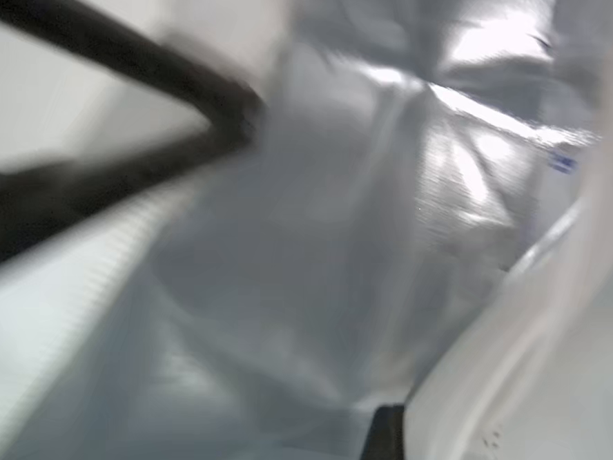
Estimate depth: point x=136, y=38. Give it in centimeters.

10.0cm or so.

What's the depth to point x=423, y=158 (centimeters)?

Roughly 32.3cm.

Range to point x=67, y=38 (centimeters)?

9.1cm, roughly.

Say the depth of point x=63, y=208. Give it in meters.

Roughly 0.109m from the viewpoint.

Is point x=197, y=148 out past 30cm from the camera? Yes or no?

no

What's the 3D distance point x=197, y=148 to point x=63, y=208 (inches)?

roughly 1.2in

